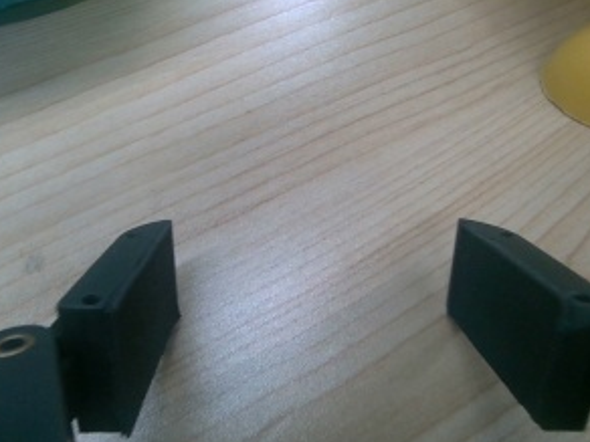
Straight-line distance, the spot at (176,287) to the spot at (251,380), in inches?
1.1 inches
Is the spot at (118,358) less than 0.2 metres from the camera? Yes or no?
Yes
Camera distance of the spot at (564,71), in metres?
0.140 metres
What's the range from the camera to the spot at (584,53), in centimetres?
13.6 centimetres
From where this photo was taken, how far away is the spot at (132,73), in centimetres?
13.7 centimetres
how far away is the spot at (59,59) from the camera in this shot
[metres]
0.137 metres
